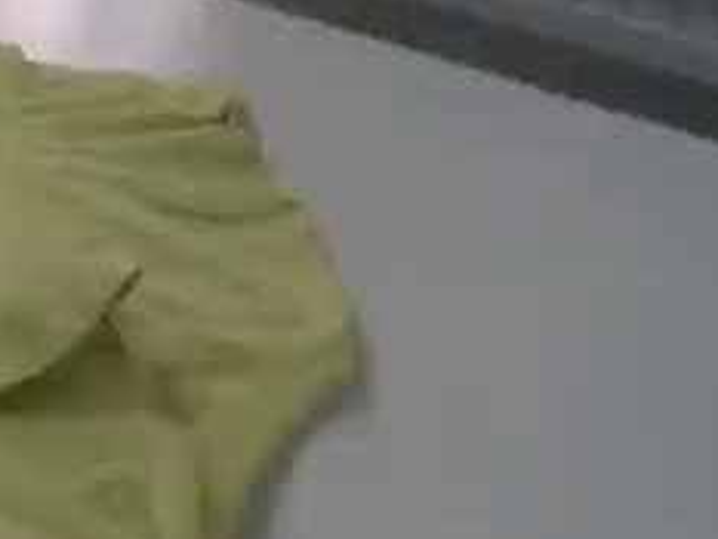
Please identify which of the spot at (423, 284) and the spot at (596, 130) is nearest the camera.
The spot at (423, 284).
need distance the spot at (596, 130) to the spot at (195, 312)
About 352mm.
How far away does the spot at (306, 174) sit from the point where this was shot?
About 485mm.
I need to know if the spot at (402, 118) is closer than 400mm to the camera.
No.
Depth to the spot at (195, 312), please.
About 355mm.
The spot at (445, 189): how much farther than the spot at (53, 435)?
About 231mm.
